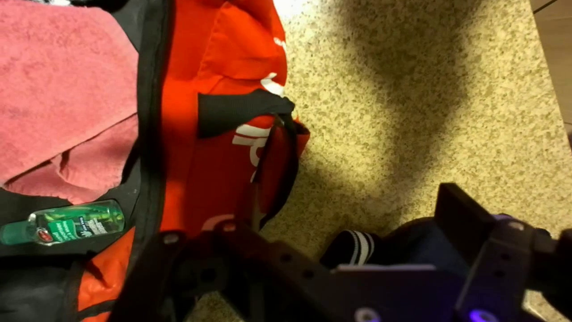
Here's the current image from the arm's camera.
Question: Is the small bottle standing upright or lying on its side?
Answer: The small bottle is lying on its side.

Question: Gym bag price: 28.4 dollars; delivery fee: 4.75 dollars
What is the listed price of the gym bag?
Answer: 28.4 dollars

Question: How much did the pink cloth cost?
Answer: The photo can't show what the pink cloth cost, so I can't tell.

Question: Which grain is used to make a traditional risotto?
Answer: Short-grain rice, such as arborio

Question: Which one is farther, camera-wise: the small green-labelled bottle at (85, 222) or the bulky orange-red fabric duffel bag at (241, 58)?
Answer: small green-labelled bottle

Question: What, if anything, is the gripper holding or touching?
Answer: A dark cloth item with white stripes is right at the gripper, but I can't tell whether it is being held or touched.

